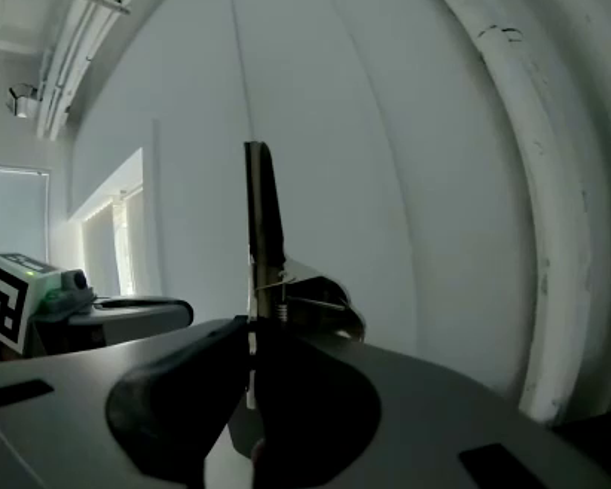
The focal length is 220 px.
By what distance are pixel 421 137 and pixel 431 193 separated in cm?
10.3

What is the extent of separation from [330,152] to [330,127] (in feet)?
0.181

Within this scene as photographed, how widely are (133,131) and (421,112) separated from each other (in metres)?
1.188

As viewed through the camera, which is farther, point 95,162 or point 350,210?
point 95,162

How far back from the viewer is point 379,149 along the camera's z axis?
408 mm

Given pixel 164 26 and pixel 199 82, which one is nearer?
pixel 199 82

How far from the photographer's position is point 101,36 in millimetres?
664

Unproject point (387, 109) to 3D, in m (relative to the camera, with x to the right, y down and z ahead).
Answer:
(0.170, -0.251, 0.388)

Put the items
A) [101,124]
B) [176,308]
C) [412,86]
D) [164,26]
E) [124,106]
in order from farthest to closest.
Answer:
[101,124]
[124,106]
[164,26]
[412,86]
[176,308]

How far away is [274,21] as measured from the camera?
0.442 meters

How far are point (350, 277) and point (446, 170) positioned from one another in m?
0.265

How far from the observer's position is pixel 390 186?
41.1cm

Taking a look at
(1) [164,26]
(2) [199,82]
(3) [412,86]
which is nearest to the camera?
(3) [412,86]

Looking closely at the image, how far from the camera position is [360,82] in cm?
39.7

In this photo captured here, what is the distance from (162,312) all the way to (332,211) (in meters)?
0.367

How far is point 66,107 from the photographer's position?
1.060 m

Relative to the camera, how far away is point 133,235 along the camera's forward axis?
1.139m

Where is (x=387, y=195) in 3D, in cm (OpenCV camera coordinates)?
(15.5, -8.7, 41.6)

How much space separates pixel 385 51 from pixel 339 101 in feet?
0.486

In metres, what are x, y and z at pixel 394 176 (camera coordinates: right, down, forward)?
(0.169, -0.121, 0.405)

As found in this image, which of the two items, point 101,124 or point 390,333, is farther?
point 101,124

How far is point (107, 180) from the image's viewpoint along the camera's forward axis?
95.8cm

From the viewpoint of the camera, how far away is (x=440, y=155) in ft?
1.203
